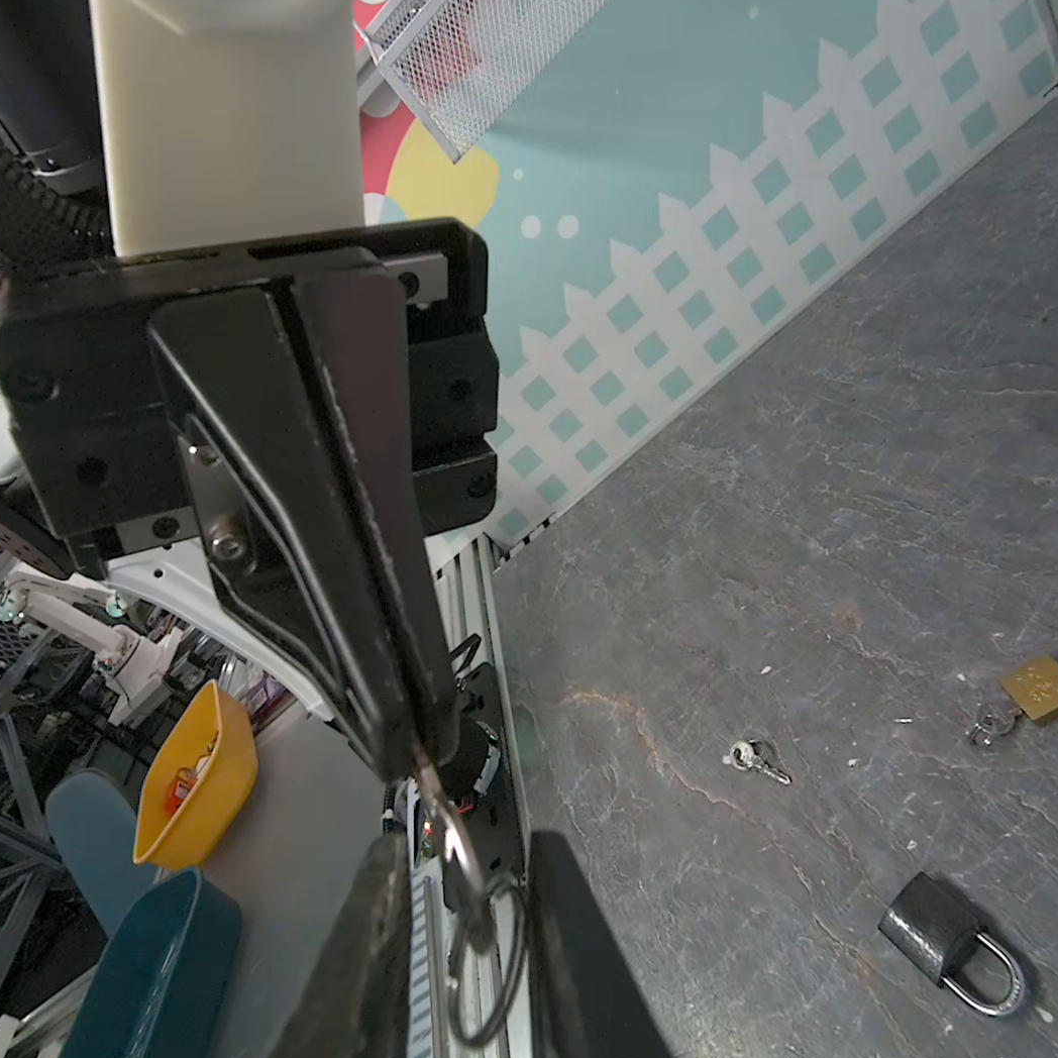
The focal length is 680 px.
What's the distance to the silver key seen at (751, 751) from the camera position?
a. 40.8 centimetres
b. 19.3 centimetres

a

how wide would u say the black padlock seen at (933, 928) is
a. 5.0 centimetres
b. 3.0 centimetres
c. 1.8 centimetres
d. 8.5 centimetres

b

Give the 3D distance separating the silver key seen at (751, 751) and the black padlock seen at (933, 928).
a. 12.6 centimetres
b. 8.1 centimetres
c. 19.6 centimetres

a

